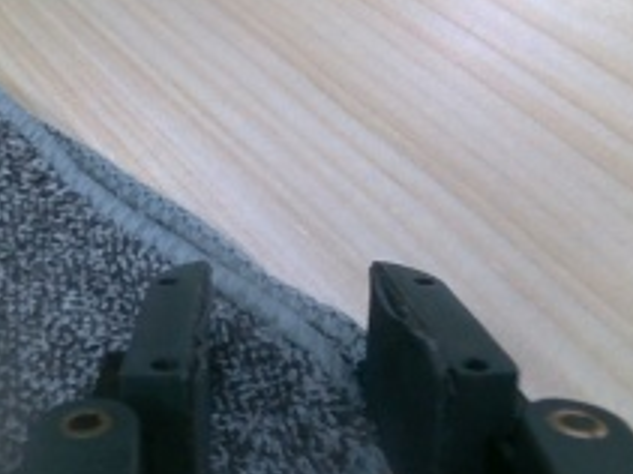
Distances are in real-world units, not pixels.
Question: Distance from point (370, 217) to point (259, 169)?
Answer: ~26 millimeters

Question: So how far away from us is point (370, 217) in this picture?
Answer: The camera is 133 millimeters from point (370, 217).

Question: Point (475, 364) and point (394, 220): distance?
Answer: They're about 63 millimeters apart.

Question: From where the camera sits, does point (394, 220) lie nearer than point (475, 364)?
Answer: no

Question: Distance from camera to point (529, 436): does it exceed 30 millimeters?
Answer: yes

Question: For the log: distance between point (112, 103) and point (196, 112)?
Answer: About 20 millimeters apart.

